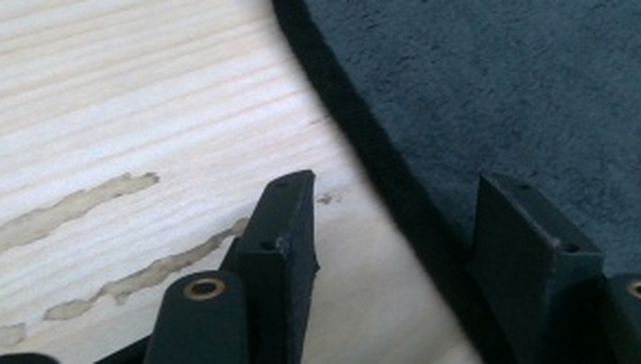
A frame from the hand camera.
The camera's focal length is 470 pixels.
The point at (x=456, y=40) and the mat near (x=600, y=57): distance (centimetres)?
4.3 cm
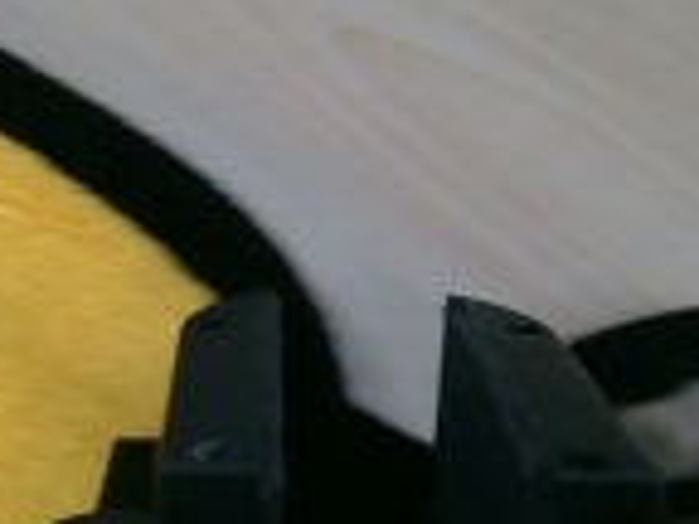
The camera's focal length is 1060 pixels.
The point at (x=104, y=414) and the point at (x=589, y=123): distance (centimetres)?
7.7 cm
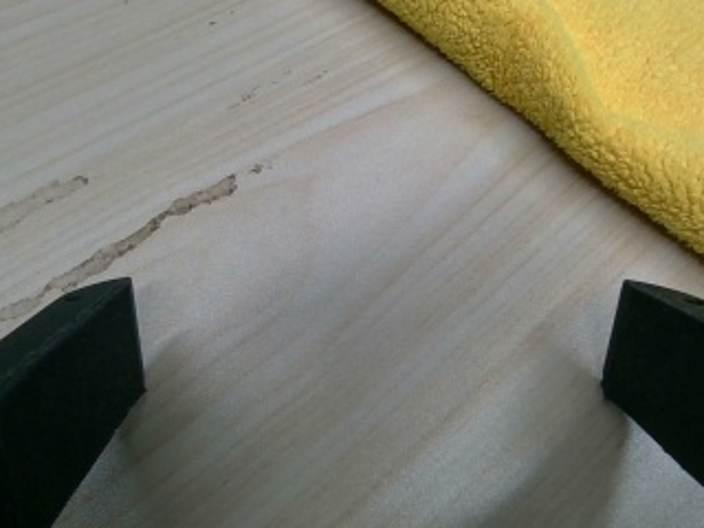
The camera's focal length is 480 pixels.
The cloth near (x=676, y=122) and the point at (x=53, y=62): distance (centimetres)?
16.9 cm
